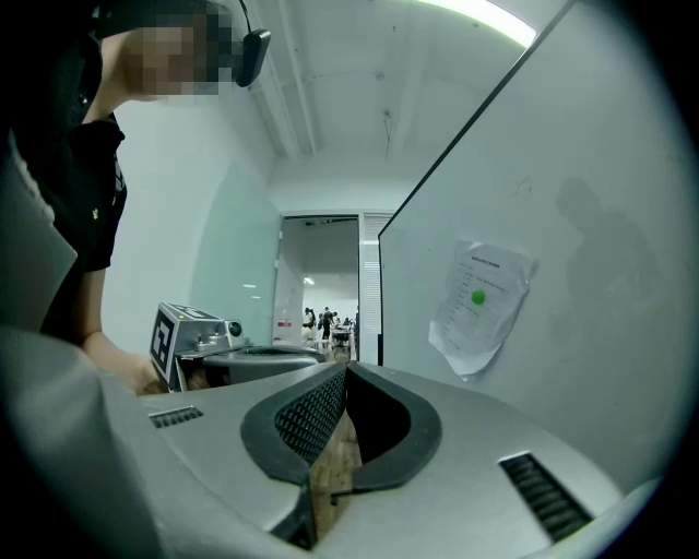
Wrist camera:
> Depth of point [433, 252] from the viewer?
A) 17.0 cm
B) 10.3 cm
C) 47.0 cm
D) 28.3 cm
C
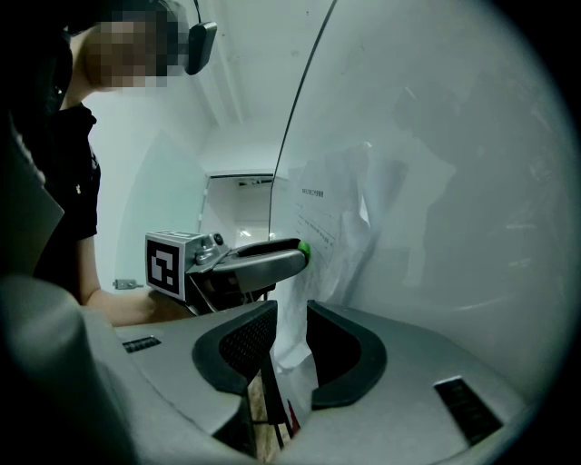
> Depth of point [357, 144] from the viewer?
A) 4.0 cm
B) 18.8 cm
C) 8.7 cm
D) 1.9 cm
C
